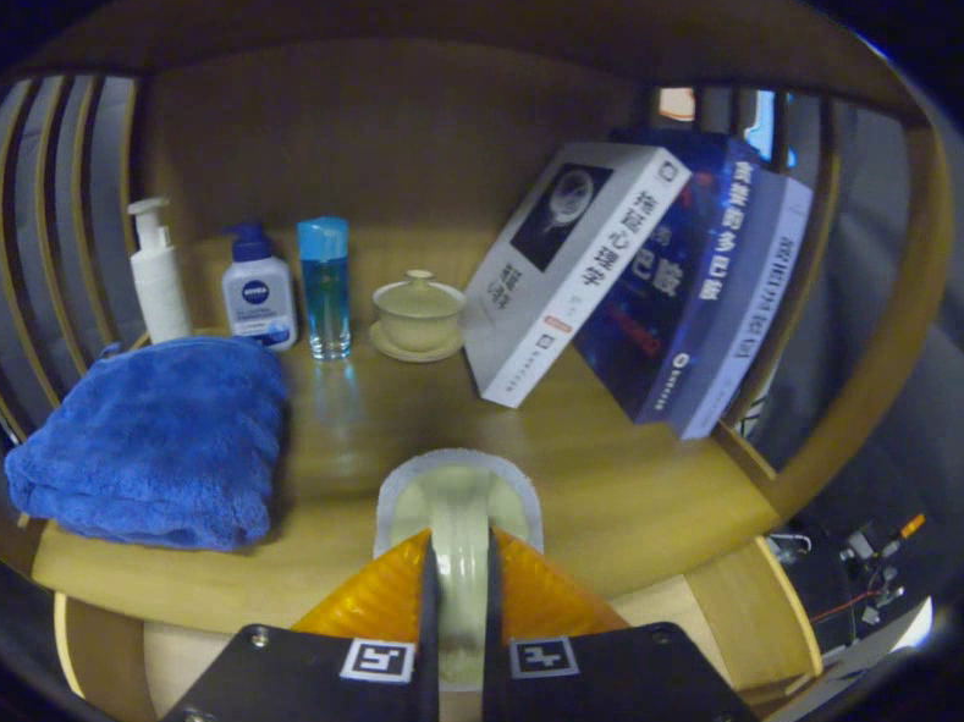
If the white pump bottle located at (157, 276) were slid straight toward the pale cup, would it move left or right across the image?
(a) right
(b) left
(a)
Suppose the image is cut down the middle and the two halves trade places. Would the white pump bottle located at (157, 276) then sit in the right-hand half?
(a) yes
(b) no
(a)
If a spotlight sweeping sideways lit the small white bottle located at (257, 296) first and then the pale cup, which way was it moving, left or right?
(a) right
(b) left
(a)
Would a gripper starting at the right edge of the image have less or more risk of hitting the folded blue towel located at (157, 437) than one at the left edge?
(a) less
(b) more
(a)
